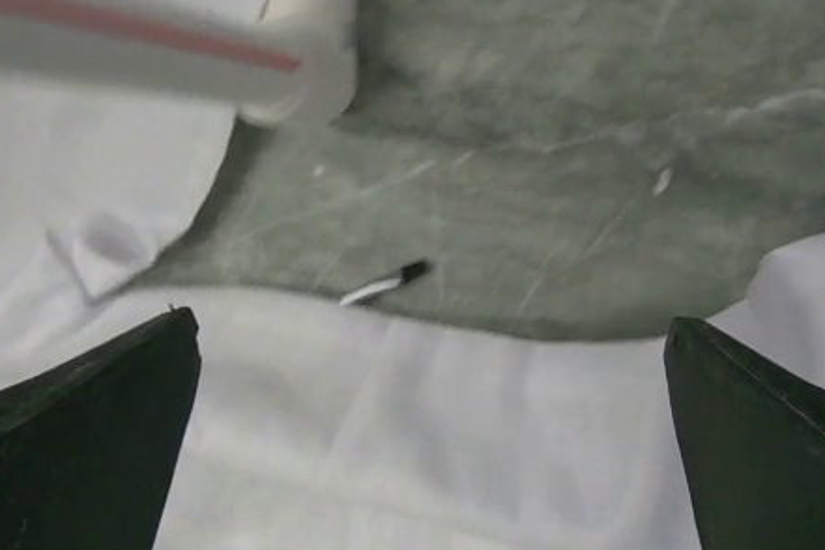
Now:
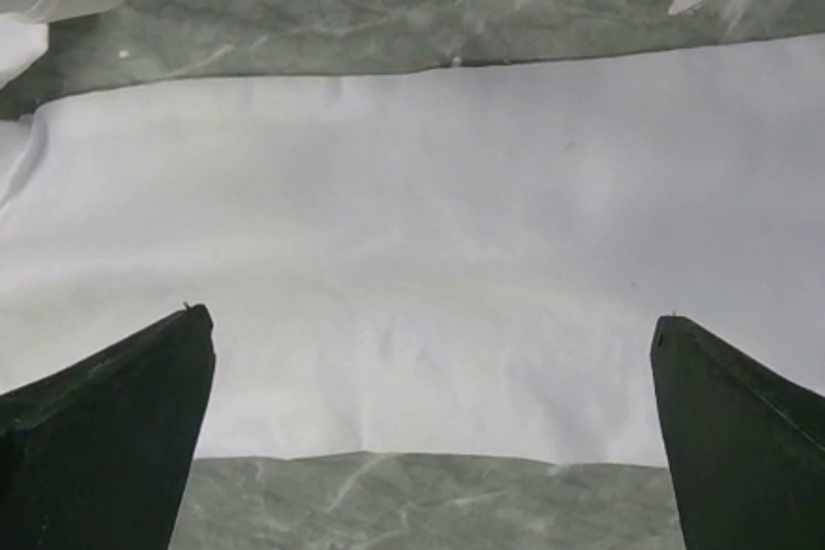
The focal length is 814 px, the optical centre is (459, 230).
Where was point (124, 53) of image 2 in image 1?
[319, 170]
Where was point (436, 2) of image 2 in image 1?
[647, 120]
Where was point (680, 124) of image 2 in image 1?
out of view
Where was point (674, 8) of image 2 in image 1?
out of view
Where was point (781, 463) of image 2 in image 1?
on the gripper
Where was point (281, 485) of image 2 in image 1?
out of view
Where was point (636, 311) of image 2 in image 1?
out of view
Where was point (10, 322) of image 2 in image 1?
hidden
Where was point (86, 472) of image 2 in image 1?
on the gripper
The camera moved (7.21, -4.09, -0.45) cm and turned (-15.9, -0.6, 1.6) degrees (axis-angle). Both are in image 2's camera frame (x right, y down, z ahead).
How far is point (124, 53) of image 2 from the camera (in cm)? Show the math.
Same point in image 1: (319, 170)
Lens distortion: small
Without the rotation = (319, 170) rotated by (15.9, 0.6, -1.6) degrees = (315, -64)
Disparity in x = 315 - 124 = 191 px
Pixels from centre = 315 - 459 = -144 px
Depth = (focal length * move right - pixels from centre * move ahead) / disparity = (814 * 7.21 - (-144) * (-0.45)) / 191 = (5868.94 - 64.8) / 191 = 5804.14 / 191 = 30.4 cm
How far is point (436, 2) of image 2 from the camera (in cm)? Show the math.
Same point in image 1: (647, 120)
Lens distortion: small
Without the rotation = (647, 120) rotated by (15.9, 0.6, -1.6) degrees = (665, -132)
Disparity in x = 665 - 436 = 229 px
Pixels from centre = 665 - 459 = 206 px
Depth = (focal length * move right - pixels from centre * move ahead) / disparity = (814 * 7.21 - 206 * (-0.45)) / 229 = (5868.94 - (-92.7)) / 229 = 5961.64 / 229 = 26.0 cm
